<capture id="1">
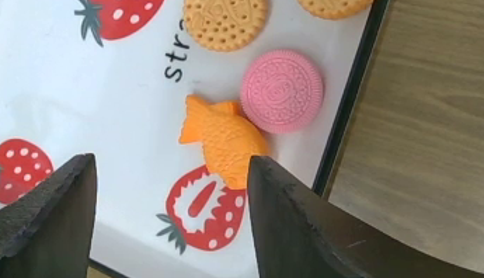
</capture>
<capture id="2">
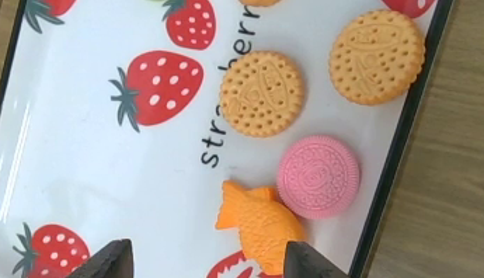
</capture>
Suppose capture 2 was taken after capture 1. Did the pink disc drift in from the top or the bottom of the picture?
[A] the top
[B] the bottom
A
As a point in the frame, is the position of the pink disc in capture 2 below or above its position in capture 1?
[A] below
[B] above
A
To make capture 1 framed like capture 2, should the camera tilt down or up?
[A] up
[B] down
A
